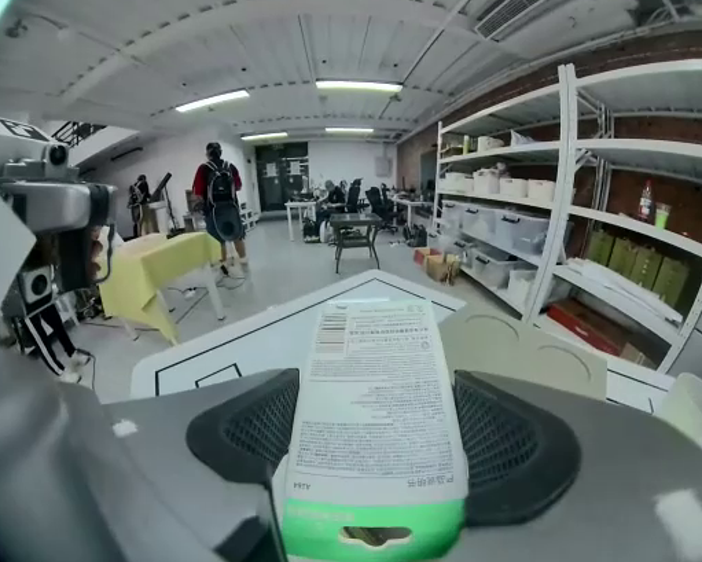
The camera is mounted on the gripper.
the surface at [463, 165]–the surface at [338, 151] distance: 4.07 m
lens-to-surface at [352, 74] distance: 2.37 m
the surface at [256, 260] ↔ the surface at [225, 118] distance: 3.70 m
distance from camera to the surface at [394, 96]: 2.51 m
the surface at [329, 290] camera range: 0.50 m
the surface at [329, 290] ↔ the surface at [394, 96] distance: 3.60 m
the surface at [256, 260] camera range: 3.12 m
